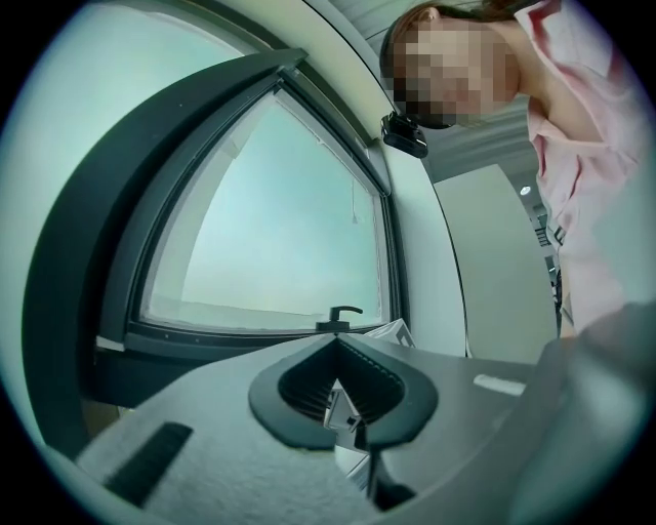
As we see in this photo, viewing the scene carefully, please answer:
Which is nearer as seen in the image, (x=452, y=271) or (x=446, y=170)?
(x=452, y=271)

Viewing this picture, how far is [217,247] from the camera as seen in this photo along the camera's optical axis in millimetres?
263

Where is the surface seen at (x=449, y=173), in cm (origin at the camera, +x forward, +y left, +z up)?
(115.8, -112.6, 82.7)

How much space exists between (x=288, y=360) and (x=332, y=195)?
2.018ft

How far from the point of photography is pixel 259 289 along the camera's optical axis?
0.32m

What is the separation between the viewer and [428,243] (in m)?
0.71

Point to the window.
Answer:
(268, 227)

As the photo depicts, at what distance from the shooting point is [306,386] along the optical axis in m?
0.07

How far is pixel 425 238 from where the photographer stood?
2.372 ft

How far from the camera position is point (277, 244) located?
0.37m

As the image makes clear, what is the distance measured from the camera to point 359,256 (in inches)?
25.95

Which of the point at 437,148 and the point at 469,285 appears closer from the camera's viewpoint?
the point at 469,285

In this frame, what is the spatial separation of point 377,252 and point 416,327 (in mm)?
414

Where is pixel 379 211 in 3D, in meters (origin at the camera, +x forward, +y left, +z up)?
(0.840, -0.273, 0.276)

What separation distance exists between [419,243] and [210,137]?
885mm

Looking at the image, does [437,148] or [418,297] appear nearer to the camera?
[418,297]

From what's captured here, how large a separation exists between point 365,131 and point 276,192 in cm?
125.6

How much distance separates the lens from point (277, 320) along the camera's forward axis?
32.9 centimetres
